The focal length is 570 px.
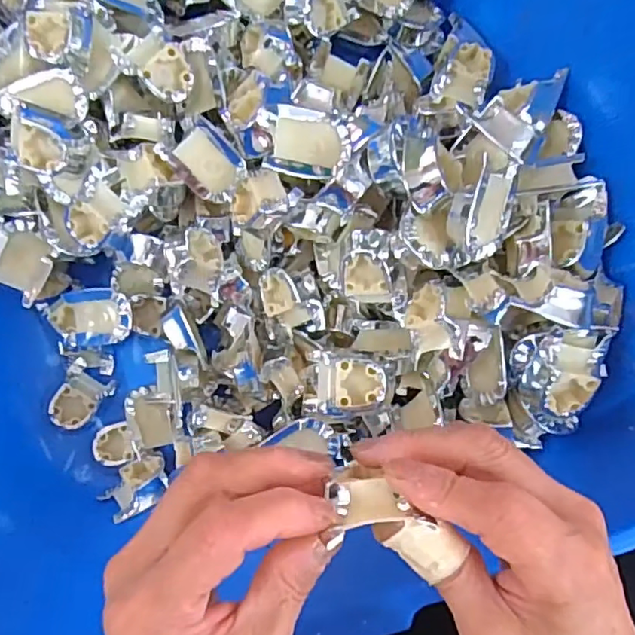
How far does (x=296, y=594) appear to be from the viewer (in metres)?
0.195

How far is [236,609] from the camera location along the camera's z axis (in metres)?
0.193

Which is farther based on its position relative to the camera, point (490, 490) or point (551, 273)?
point (551, 273)

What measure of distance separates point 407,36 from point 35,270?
318 millimetres

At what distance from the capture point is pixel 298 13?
40.8 cm

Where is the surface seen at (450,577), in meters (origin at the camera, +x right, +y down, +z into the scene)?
(0.047, 0.092, 0.200)

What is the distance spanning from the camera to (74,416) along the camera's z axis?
424 mm

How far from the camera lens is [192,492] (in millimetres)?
191

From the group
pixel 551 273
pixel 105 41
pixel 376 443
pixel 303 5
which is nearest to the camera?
pixel 376 443

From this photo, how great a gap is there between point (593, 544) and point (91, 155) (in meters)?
0.338

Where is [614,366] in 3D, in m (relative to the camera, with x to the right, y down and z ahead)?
(0.182, 0.030, 0.354)

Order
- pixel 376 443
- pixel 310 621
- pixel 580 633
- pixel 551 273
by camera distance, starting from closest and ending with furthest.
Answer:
pixel 580 633
pixel 376 443
pixel 310 621
pixel 551 273

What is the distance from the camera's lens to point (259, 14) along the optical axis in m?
0.422

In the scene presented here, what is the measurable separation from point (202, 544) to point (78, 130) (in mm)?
284

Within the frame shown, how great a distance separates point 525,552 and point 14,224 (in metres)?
0.370

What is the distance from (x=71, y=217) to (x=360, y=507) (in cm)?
26.5

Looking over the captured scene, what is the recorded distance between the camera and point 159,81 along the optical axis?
37.5 cm

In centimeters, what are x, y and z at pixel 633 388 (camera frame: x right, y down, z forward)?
(18.7, 4.2, 34.2)

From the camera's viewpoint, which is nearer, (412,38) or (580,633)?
(580,633)

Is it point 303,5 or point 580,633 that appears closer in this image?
point 580,633

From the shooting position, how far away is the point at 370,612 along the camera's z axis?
0.931 ft

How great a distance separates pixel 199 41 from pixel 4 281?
8.26 inches

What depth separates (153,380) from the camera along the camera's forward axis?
0.442 m
